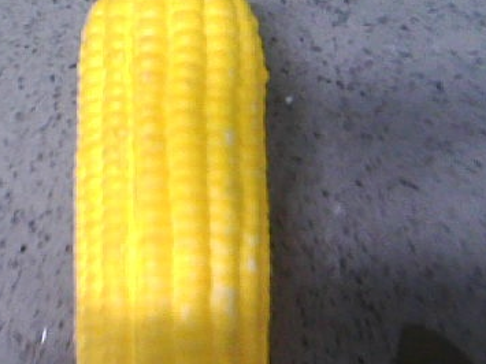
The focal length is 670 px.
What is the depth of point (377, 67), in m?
0.211
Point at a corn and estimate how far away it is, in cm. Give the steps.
Pixel: (171, 160)
Opposite edges: (75, 260), (269, 260)
Size in pixels = 269 - 75 = 194 px
Actual size ~ 4.7 cm
Distance = focal length * actual size / size in pixels = 670 * 4.7 / 194 = 16.2 cm
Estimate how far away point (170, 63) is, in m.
0.161
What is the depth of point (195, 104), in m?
0.159
